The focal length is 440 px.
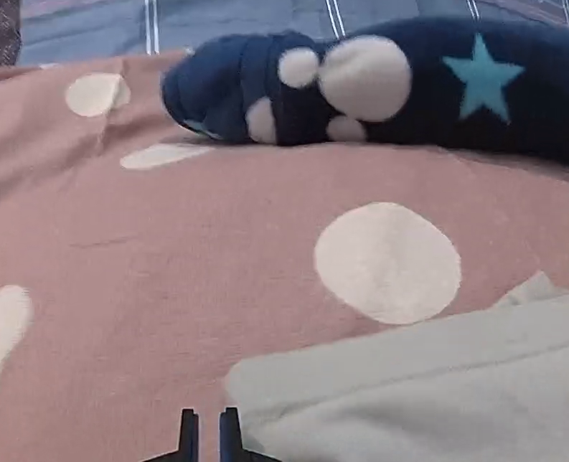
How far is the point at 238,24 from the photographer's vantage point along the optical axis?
0.684 m

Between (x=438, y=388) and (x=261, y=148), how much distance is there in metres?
0.204

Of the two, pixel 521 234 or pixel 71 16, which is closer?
pixel 521 234

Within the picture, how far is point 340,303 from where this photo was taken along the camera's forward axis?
0.172 m

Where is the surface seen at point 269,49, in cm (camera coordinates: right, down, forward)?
(-0.7, -13.0, 29.8)

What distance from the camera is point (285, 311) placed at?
6.66 inches

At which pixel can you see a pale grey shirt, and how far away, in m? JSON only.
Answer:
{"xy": [506, 455], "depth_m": 0.114}

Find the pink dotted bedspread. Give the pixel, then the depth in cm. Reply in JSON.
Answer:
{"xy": [75, 275], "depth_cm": 19.3}

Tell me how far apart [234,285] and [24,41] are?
71.9 centimetres

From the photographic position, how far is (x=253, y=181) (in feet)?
0.792

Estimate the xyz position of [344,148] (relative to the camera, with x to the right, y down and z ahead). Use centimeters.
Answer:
(3.8, -5.2, 27.5)

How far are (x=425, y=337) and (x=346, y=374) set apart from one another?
3.4 centimetres

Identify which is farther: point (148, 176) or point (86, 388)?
point (148, 176)

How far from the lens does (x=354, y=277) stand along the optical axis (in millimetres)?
182

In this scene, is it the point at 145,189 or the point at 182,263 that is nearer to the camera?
the point at 182,263

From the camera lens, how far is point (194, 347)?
158mm

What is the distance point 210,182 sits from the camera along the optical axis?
0.807ft

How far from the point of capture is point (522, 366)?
138mm

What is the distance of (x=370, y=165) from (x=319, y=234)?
71mm
